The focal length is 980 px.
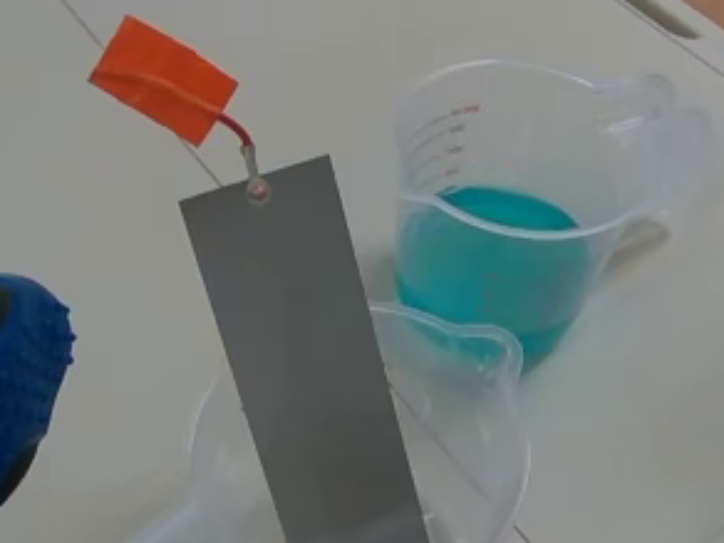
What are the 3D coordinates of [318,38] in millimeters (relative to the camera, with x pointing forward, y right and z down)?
(513, -23, -122)

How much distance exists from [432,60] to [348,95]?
0.05m

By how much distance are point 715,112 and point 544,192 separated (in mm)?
147

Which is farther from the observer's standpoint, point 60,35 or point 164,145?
point 60,35

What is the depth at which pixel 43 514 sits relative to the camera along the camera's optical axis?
0.34 m

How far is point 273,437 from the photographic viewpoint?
0.29 metres

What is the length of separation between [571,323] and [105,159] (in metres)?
0.22

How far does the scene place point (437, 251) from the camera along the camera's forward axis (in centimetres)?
36.0

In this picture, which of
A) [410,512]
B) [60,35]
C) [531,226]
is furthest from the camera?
[60,35]

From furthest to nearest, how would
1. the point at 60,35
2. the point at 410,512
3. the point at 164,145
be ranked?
the point at 60,35, the point at 164,145, the point at 410,512

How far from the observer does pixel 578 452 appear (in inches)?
14.26

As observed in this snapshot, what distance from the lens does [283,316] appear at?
28.6 centimetres

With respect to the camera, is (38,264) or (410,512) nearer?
(410,512)

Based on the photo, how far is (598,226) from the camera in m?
0.34

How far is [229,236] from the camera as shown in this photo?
0.28 metres

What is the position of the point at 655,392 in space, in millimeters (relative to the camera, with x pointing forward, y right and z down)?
(381, 115, 48)

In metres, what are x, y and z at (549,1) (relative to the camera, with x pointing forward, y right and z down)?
(0.543, 0.104, -0.150)

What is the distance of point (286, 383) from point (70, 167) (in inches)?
8.16

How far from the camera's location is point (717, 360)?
1.285ft

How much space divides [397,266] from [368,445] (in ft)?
0.35

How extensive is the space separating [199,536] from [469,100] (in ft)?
0.64

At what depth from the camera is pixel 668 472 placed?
35.8cm
